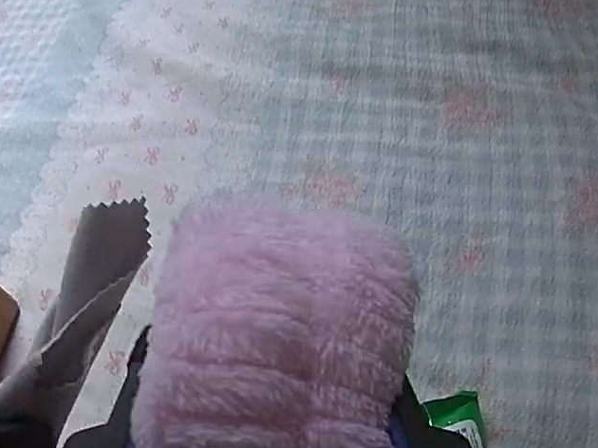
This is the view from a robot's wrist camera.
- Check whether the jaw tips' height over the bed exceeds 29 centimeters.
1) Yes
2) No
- 2)
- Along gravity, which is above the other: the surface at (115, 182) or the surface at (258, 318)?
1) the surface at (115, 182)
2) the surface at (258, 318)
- 2)
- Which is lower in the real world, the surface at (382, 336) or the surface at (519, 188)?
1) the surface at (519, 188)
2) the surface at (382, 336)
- 1)
